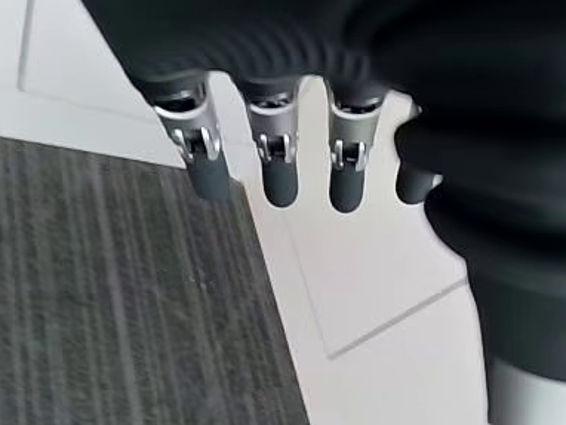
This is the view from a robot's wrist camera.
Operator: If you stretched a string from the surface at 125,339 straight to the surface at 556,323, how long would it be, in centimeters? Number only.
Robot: 67.4
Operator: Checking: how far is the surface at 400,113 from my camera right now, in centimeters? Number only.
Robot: 62.9
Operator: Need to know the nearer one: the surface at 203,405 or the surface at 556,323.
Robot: surface at 556,323
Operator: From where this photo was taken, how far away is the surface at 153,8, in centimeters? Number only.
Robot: 7.9
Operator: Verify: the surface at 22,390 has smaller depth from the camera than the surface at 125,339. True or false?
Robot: true
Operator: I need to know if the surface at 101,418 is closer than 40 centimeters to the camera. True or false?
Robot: false
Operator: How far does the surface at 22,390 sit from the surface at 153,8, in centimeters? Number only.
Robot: 61.6
